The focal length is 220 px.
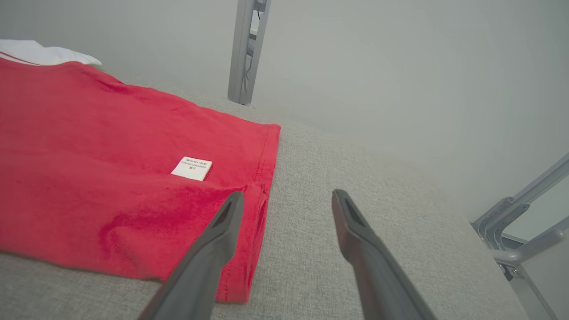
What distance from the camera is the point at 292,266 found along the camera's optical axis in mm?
160

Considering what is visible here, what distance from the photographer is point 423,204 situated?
0.922ft

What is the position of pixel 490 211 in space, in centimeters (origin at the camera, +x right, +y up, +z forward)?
(72.1, -12.0, 73.8)

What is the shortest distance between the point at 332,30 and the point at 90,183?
0.548m

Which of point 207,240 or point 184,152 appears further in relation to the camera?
point 184,152

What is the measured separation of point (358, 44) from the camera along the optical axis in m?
0.506

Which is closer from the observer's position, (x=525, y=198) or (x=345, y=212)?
(x=345, y=212)

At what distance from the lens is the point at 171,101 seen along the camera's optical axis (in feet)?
0.865

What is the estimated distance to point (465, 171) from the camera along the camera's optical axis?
66.1 centimetres

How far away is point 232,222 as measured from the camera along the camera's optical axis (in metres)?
0.085

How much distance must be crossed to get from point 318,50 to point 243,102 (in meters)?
0.248

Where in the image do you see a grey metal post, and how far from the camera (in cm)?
(245,48), 54.9 cm

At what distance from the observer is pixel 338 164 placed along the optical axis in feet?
0.950

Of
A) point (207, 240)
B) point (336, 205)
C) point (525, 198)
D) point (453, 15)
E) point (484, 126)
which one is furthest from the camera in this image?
point (525, 198)

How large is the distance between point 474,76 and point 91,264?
742mm

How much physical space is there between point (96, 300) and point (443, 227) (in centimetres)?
32.7

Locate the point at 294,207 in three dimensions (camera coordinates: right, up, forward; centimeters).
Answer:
(1.0, -2.8, 20.2)

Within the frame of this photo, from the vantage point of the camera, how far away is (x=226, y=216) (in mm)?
87
